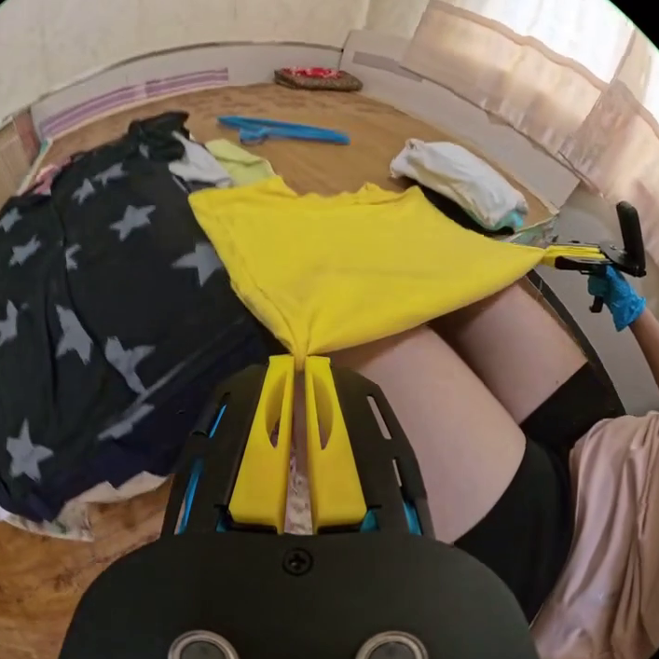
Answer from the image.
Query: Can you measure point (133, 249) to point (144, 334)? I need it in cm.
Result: 14.2 centimetres
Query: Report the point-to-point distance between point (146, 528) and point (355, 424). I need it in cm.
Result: 98.1 centimetres
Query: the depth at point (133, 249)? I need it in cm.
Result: 29.6 centimetres
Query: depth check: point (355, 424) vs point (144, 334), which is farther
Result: point (144, 334)
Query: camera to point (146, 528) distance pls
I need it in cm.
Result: 55.9 centimetres
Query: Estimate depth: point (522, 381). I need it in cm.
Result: 31.6 centimetres
